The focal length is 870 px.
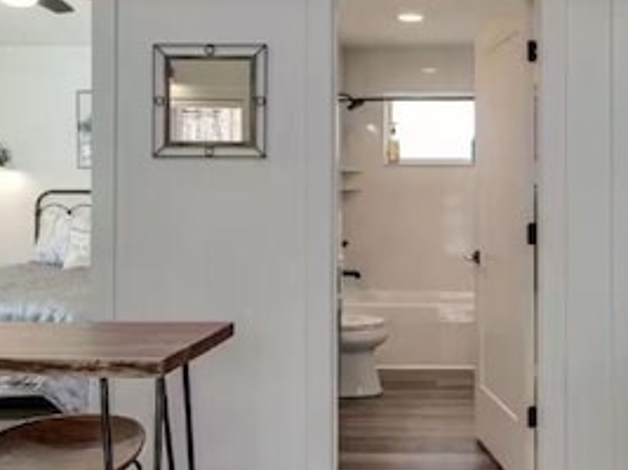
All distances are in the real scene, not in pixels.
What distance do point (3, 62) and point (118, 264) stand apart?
4214mm

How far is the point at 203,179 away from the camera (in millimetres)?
3356

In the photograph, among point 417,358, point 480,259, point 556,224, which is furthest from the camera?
point 417,358

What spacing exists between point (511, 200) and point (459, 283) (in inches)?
115

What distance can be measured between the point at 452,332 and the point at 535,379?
281 cm

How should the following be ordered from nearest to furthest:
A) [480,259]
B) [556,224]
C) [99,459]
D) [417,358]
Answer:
[99,459] → [556,224] → [480,259] → [417,358]

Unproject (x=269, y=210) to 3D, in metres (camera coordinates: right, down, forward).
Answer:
(-0.16, -0.09, 3.32)

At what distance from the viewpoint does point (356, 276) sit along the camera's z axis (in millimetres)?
6502

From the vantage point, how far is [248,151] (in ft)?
10.9

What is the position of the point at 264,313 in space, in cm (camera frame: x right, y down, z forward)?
(-17, 29, 333)

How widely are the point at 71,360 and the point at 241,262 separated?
1581 millimetres

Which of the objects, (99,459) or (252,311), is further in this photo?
(252,311)

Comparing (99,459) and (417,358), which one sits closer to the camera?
(99,459)

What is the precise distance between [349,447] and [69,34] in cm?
403

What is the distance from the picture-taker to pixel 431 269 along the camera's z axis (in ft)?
21.1

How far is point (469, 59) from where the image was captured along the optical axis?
21.0 ft

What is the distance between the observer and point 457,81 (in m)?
6.39

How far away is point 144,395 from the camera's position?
11.2 feet

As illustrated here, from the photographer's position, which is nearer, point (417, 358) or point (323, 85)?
point (323, 85)

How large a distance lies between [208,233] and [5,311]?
6.21 ft

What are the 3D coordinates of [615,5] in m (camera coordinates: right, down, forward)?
(1.10, -0.85, 3.08)

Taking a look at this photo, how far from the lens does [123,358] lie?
177 cm

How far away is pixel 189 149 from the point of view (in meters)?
3.35
